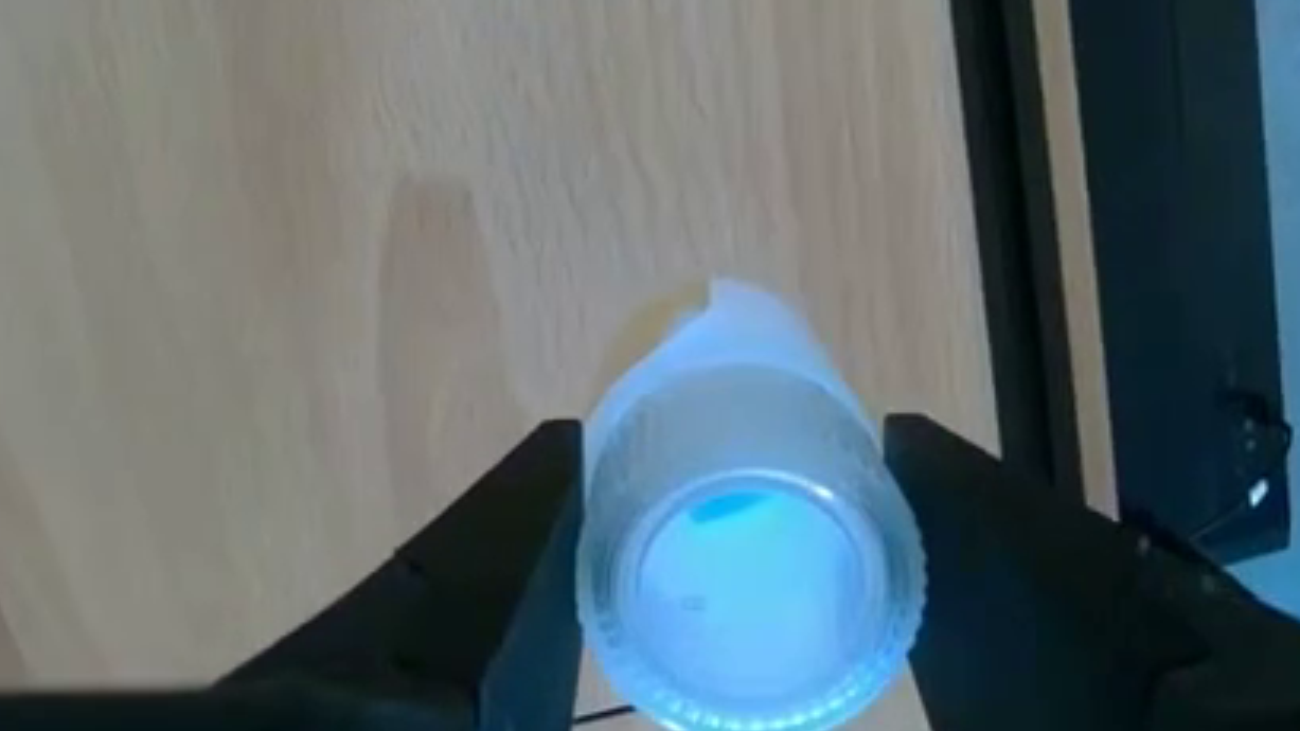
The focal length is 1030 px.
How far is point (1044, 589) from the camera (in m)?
0.069
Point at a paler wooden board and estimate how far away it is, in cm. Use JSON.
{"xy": [217, 81], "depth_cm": 17.6}
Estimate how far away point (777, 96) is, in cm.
18.4
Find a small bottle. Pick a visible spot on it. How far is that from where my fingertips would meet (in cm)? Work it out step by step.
Where the fingertips would meet: pixel (727, 469), depth ~ 10.9 cm
Small bottle: pixel (751, 560), depth ~ 9.0 cm
Ahead = object depth - fingertip depth = 9.0 - 10.9 = -1.9 cm
Right of the fingertips ~ 0.0 cm
Down from the fingertips ~ 0.5 cm
Distance = sqrt(ahead**2 + right**2 + down**2) = sqrt((-1.9)**2 + 0.0**2 + 0.5**2) = 2.0 cm
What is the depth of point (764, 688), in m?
0.088
